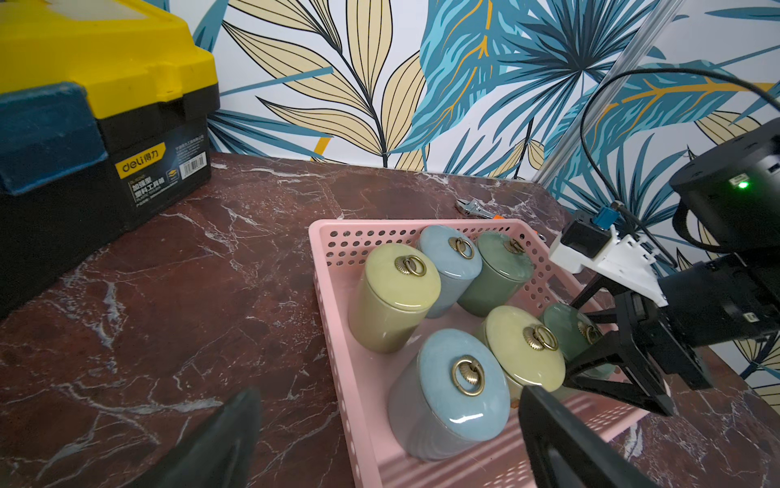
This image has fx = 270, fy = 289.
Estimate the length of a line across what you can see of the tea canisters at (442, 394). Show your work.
True size ≈ 11.1 cm
Edges: (388, 419), (501, 368)
Size in the image = √((501 - 388)² + (419 - 368)²) = 124 px
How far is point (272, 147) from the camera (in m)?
0.50
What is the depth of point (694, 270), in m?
0.23
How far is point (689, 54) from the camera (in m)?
0.57
